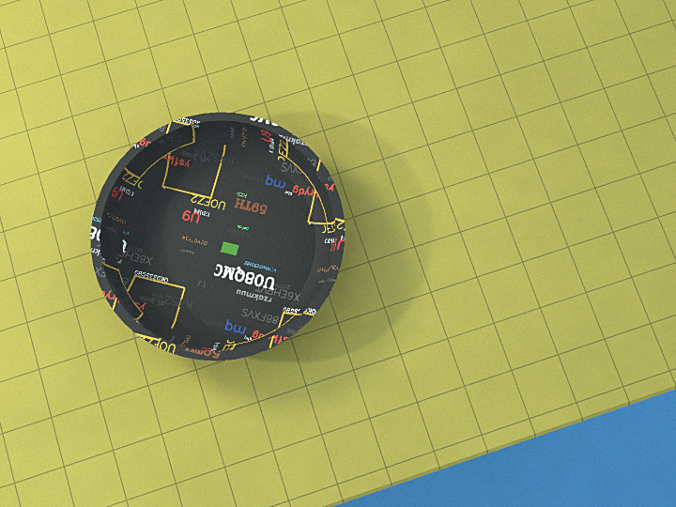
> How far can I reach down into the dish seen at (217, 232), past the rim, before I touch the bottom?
2.3 cm
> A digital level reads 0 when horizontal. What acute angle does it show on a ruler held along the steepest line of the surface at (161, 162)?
47 degrees
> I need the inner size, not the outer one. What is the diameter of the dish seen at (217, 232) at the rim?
12.9 cm
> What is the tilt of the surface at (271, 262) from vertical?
90 degrees
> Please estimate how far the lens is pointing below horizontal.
78 degrees
